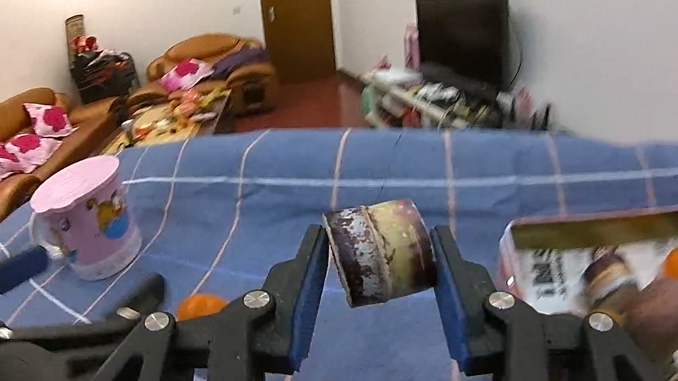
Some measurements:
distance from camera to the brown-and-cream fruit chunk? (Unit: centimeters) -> 9.5 cm
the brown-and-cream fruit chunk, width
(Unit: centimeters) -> 2.9 cm
